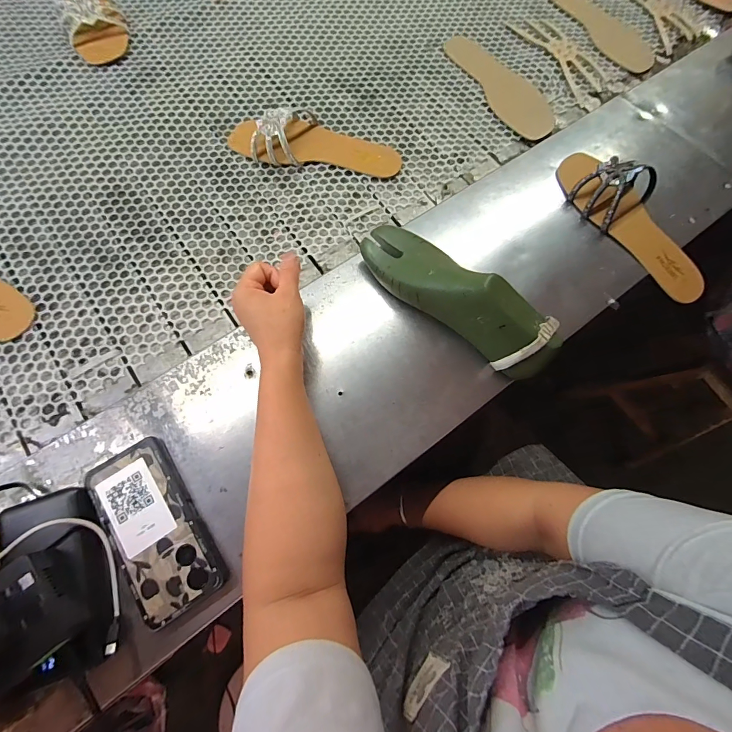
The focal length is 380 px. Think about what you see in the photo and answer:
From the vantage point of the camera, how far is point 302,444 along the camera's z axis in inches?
13.87

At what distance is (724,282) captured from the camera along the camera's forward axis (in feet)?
2.28

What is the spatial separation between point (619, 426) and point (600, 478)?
21.0 cm

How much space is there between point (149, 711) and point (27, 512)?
2.752ft

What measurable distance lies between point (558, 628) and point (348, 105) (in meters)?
0.70

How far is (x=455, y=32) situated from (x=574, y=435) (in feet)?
3.69

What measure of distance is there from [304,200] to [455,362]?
0.32 m

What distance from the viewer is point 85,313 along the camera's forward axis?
1.540ft

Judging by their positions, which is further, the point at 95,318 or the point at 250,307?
the point at 95,318

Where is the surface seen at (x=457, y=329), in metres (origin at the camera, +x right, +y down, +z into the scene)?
(0.103, -0.041, 0.428)

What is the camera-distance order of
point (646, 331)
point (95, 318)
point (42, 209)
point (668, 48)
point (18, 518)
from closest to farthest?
point (18, 518), point (95, 318), point (42, 209), point (668, 48), point (646, 331)

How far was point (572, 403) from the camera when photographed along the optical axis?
1.21m

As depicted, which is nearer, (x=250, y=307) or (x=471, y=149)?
(x=250, y=307)

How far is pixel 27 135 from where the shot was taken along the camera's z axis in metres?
0.56

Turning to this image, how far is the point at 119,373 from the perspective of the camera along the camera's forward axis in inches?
17.79

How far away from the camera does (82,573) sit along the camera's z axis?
1.108ft

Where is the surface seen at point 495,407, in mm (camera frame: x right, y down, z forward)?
(189, 60, 553)

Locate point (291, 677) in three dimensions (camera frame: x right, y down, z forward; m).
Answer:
(-0.046, 0.194, 0.236)

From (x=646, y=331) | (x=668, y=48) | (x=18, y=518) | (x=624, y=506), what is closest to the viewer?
(x=624, y=506)

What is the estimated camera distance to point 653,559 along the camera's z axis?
256 millimetres

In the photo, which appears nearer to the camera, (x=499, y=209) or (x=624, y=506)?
(x=624, y=506)

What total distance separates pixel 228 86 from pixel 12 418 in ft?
1.85

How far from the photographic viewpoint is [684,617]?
0.702ft
